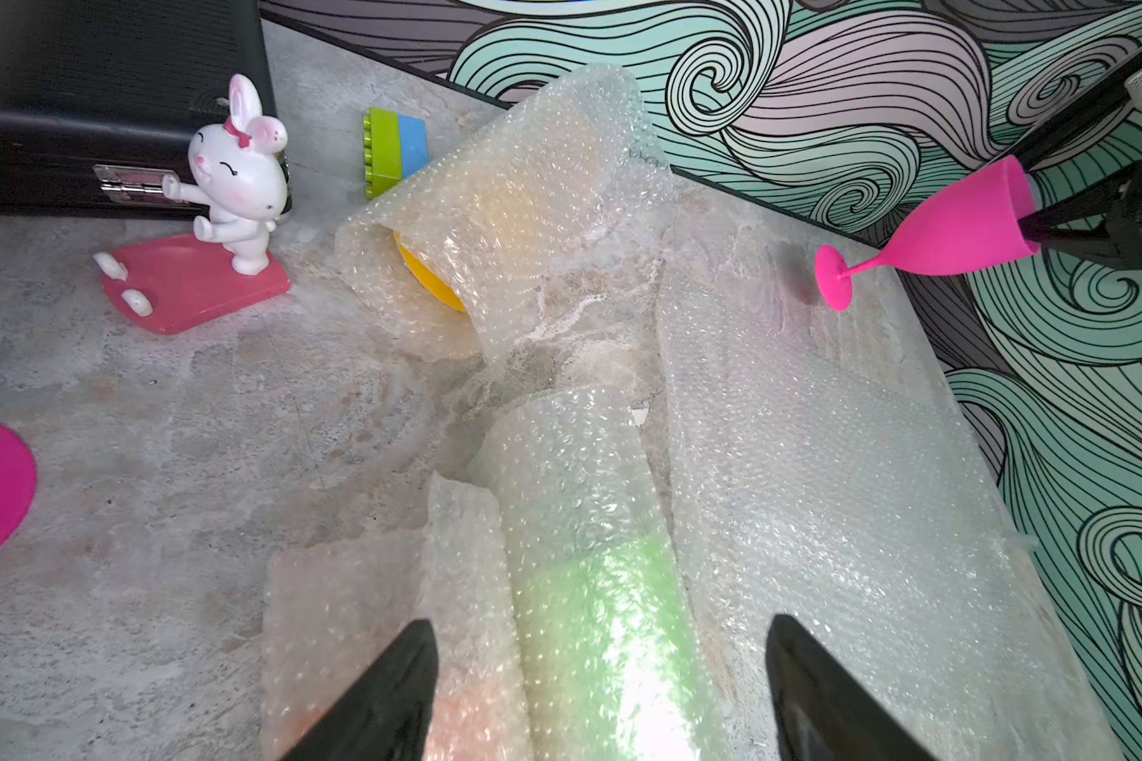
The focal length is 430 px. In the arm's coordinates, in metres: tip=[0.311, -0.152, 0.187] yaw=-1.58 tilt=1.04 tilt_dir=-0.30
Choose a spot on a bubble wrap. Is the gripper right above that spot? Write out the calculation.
Bubble wrap: at (615, 669)
Where the gripper would land: (494, 631)
Offset right in the picture ≈ 0.055 m
Offset up in the picture ≈ -0.013 m
Picture right, in the arm's axes = (cos(yaw), sin(yaw)) = (cos(-1.58), sin(-1.58)) = (-0.009, -1.000)
Picture up, in the arm's axes = (-sin(yaw), cos(yaw)) = (1.000, -0.009)
Move = offset right × picture right + offset up × picture up = 0.055 × (-0.009, -1.000) + (-0.013) × (1.000, -0.009) = (-0.013, -0.055) m
Target = tip + move = (0.311, -0.152) + (-0.013, -0.055) = (0.298, -0.207) m
Length of the move = √((-0.013)² + (-0.055)²) = 0.057 m
Lined up (within 0.02 m)? 0.057 ≥ 0.02, so no
